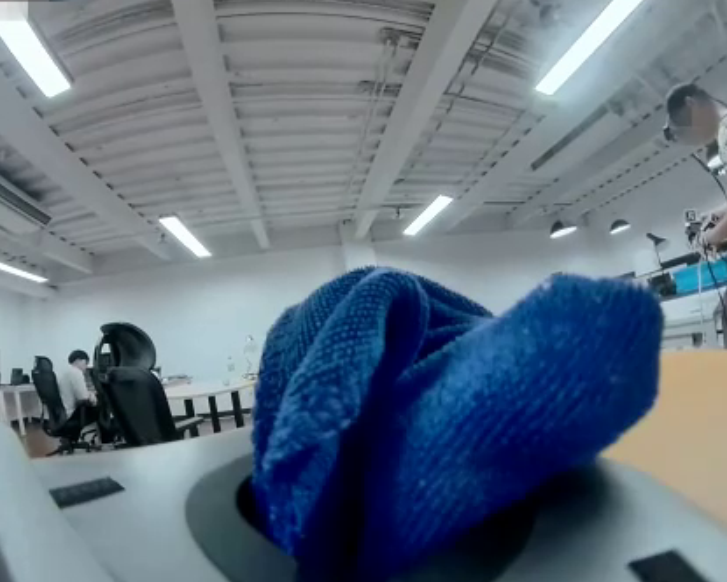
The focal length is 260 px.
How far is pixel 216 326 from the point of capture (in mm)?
3472

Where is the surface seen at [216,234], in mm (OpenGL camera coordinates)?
(-2199, 825, -3598)

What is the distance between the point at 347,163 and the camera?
2.721m

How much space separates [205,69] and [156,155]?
4.202ft

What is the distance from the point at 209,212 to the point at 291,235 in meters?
1.212

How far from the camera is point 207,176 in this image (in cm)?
248.3

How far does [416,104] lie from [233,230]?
3046 millimetres

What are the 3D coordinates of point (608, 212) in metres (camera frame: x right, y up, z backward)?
(3.990, 1.208, -3.226)

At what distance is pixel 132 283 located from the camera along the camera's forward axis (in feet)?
10.711

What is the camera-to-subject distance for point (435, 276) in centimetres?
392.4

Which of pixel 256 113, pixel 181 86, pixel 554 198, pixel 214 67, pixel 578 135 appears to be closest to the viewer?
pixel 214 67

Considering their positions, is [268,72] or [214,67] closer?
[214,67]

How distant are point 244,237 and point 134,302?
1.971 m

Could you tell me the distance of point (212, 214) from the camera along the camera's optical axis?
126.34 inches

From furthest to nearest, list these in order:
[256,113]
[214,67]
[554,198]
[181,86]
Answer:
1. [554,198]
2. [256,113]
3. [181,86]
4. [214,67]

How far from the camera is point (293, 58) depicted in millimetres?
1422

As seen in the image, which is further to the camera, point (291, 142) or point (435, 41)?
point (291, 142)

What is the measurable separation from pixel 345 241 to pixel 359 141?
5.394 ft

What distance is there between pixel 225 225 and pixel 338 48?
9.242ft

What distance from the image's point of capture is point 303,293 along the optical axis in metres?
3.760

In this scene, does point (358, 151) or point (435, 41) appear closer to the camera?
point (435, 41)

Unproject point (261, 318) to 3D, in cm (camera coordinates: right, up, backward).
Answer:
(-143.4, -39.3, -360.9)

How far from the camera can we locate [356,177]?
300.5 cm
